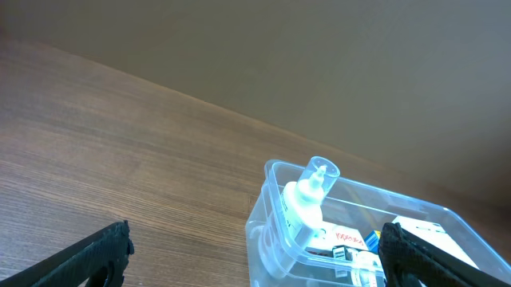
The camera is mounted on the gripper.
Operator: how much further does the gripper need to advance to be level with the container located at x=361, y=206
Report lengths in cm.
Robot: about 22.1 centimeters
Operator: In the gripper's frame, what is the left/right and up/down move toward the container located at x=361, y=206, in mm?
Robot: right 150 millimeters; down 169 millimeters
